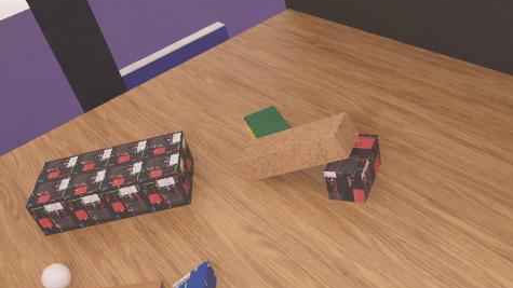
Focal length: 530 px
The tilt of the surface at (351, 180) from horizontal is 90°.
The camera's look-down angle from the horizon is 34°.
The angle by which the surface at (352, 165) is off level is 0°.
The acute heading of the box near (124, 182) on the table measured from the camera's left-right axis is 3°.
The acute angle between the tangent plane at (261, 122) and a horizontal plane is 0°.
